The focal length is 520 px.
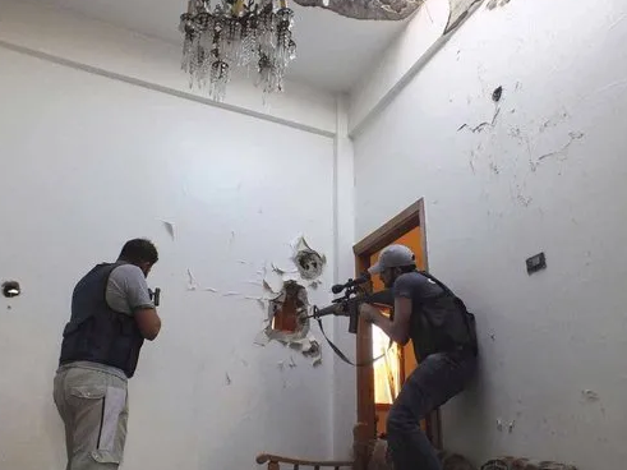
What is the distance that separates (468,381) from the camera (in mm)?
2400

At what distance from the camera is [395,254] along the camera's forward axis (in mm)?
2602

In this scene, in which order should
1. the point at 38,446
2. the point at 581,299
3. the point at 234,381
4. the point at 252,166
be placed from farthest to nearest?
1. the point at 252,166
2. the point at 234,381
3. the point at 38,446
4. the point at 581,299

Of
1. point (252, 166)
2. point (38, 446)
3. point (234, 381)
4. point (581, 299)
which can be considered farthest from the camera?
point (252, 166)

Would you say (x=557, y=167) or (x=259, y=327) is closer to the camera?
(x=557, y=167)

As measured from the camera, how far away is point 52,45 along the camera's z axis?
3.64 meters

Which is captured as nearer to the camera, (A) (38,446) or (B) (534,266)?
(B) (534,266)

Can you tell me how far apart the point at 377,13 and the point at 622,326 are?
271 cm

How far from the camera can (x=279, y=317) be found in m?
3.63

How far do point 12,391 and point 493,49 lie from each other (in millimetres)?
3162

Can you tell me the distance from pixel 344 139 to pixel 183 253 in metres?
1.68

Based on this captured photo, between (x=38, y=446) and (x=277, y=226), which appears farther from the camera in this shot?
(x=277, y=226)

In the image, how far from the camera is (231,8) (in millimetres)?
2572

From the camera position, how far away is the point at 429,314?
2336 millimetres

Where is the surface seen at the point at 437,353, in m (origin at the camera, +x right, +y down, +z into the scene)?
(0.56, 0.53, 2.30)

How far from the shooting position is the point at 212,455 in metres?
3.12

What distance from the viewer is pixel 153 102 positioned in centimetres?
381

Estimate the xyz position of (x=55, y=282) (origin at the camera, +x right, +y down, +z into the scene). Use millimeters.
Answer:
(-1513, 283, 3106)

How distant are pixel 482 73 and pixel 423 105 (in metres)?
0.58

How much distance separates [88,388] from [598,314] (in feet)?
6.40

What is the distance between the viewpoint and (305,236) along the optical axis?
12.8 ft

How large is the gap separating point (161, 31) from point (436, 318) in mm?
3003

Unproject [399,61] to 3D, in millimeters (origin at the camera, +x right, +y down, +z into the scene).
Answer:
(610, -1229, 3698)
